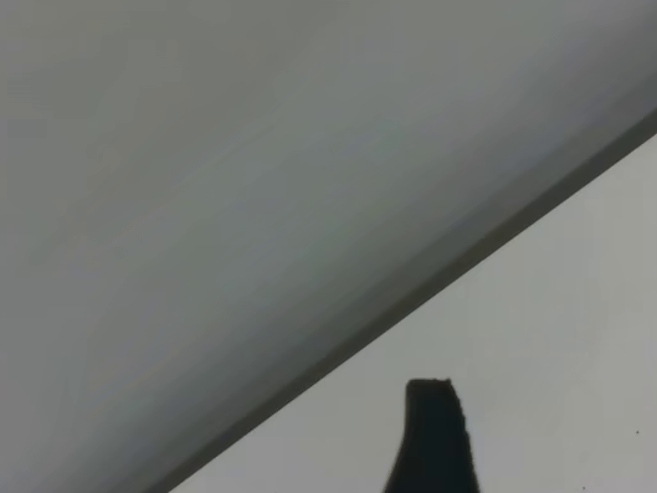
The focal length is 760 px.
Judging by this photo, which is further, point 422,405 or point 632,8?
point 632,8

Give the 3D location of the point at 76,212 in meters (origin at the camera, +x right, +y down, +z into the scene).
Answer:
(-0.111, -0.015, 0.337)

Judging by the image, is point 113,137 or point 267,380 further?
point 267,380

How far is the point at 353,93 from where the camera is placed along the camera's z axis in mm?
356

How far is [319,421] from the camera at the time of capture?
0.43 metres

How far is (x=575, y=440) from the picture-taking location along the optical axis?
1.214ft

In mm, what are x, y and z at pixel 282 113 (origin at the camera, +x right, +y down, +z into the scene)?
(-21, -60, 347)

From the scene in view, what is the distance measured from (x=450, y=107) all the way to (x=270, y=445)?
21.4cm

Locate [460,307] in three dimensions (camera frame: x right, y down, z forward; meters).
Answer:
(0.074, 0.034, 0.426)

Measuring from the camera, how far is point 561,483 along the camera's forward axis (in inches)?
14.31

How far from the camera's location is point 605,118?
0.47 metres

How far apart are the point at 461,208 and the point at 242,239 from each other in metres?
0.15

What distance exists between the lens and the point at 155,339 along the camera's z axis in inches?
16.56

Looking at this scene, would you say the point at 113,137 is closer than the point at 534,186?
Yes

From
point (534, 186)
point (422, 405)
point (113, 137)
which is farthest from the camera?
point (534, 186)

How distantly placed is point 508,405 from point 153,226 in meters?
0.20

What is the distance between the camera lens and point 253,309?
1.467 ft

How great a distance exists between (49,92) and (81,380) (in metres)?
0.18

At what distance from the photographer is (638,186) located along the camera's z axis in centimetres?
41.7

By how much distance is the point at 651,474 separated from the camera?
0.35m

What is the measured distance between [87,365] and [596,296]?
0.888 ft

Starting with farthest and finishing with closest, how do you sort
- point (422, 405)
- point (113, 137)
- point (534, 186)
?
point (534, 186) > point (113, 137) > point (422, 405)
